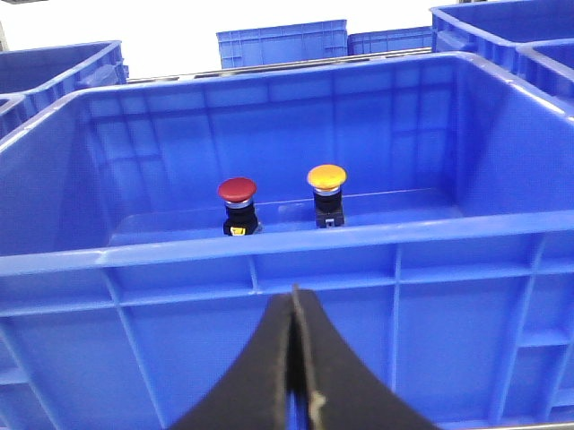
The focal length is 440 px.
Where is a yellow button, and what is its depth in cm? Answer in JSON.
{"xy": [326, 176], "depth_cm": 43.1}
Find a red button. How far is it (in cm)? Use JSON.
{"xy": [236, 190], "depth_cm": 43.0}
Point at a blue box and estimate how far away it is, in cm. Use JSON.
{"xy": [311, 40], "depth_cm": 139.3}
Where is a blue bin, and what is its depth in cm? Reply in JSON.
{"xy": [130, 304], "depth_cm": 21.8}
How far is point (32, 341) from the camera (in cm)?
23.4
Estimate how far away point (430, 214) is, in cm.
48.8
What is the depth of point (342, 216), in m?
0.45
